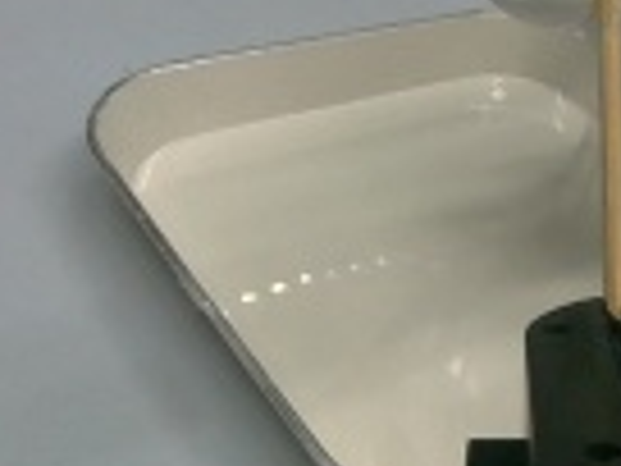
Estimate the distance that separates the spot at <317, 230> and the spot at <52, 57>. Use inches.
~3.8 in
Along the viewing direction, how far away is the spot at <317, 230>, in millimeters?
~245 mm
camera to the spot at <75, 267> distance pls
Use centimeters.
~23.2 cm
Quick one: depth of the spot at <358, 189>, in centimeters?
~25.7 cm
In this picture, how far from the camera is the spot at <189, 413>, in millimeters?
~201 mm
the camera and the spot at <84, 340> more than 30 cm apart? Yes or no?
No
